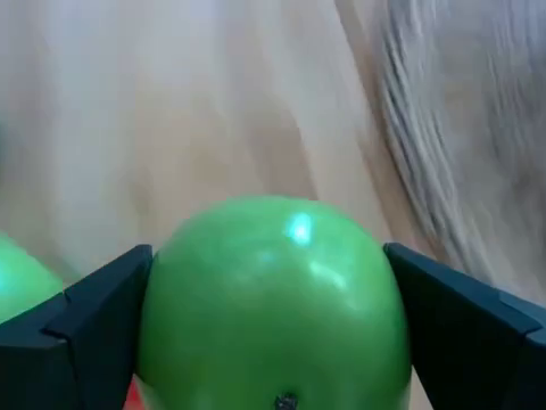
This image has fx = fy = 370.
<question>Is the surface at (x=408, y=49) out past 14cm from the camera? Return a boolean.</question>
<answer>True</answer>
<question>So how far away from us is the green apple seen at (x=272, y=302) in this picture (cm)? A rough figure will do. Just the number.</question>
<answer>7</answer>
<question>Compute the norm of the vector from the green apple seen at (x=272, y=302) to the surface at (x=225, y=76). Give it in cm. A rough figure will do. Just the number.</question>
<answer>17</answer>
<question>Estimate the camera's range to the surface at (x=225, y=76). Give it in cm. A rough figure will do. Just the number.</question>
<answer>21</answer>
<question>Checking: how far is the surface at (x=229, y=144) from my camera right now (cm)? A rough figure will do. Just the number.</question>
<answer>20</answer>
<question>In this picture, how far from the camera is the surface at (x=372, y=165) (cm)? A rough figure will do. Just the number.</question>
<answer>20</answer>
